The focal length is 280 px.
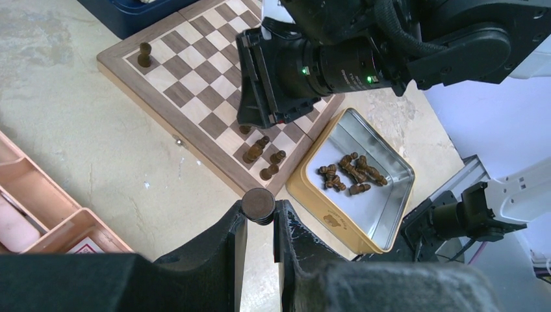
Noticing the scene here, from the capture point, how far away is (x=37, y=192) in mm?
276

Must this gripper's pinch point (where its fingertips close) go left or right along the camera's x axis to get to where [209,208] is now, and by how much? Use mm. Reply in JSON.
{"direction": "left", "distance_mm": 84}

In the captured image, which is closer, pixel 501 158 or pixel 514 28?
pixel 514 28

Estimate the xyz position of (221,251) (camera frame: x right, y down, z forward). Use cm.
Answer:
(-1.6, 2.6, 8.0)

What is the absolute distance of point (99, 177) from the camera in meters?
0.318

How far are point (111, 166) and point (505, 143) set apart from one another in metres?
0.822

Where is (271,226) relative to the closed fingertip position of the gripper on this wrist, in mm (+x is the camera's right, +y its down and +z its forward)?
(-3, 72, 250)

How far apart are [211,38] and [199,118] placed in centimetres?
14.2

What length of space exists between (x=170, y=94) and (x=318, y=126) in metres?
0.237

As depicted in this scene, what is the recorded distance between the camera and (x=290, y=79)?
263 mm

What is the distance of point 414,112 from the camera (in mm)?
676

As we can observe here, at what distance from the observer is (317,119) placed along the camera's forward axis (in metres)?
0.477

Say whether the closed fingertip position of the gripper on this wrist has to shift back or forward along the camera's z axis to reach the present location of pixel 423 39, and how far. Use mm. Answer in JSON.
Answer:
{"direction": "forward", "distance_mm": 30}

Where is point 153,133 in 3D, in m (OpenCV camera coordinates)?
(-0.166, -0.033, 0.364)

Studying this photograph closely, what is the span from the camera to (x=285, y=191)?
0.428 meters

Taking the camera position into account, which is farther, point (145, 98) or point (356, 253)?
point (356, 253)

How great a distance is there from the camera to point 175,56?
1.275 ft

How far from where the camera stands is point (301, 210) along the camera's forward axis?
1.414 ft

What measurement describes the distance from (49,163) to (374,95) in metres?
0.580

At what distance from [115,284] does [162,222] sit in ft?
1.088

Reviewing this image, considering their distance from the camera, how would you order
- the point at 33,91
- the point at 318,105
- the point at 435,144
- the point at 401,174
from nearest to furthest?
1. the point at 33,91
2. the point at 318,105
3. the point at 401,174
4. the point at 435,144

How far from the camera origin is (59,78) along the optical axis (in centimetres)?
33.3

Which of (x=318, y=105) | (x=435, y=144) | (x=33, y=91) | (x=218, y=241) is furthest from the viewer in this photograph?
(x=435, y=144)

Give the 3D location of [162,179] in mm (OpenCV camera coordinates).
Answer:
(-148, 26, 350)

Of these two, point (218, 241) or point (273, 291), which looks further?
point (273, 291)

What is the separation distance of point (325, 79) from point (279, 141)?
194 millimetres

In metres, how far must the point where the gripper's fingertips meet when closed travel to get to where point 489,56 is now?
0.160
